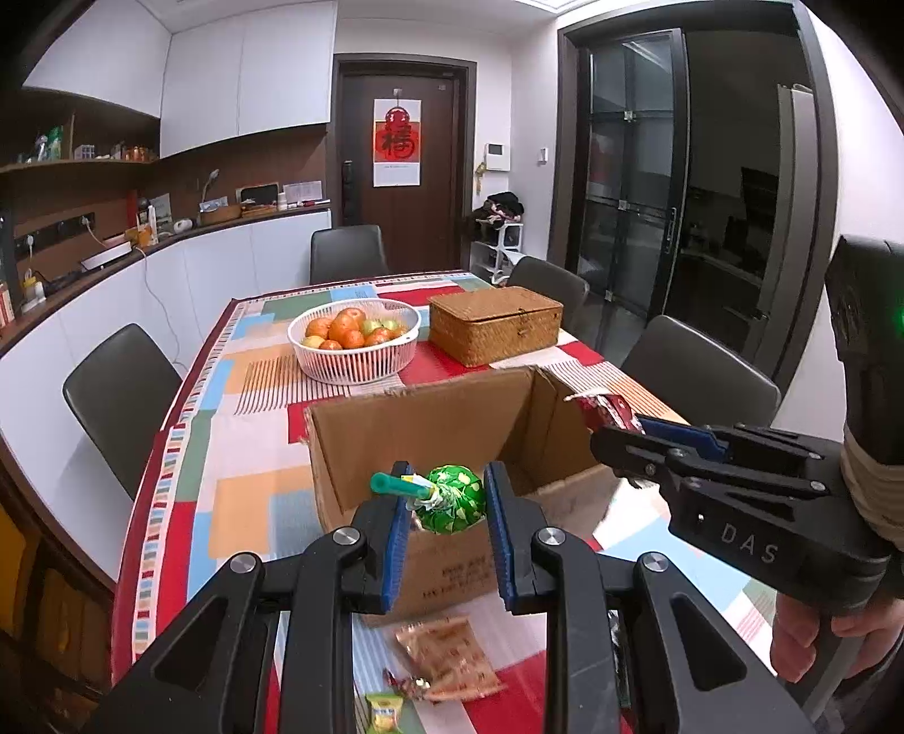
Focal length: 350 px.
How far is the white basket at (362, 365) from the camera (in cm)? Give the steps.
True size ≈ 21.6 cm
Edge pixels: (292, 346), (417, 336)
Apparent size = √((417 − 292)² + (346 − 336)²) = 125 px
Depth = focal length × true size ÷ apparent size = 350 × 21.6 ÷ 125 = 60.5 cm
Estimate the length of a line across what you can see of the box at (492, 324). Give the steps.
True size ≈ 28.2 cm
Edge pixels: (429, 334), (561, 315)
Apparent size = √((561 − 429)² + (334 − 315)²) = 133 px
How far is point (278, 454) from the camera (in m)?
0.432
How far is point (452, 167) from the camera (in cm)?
219.2
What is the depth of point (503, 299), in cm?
70.5
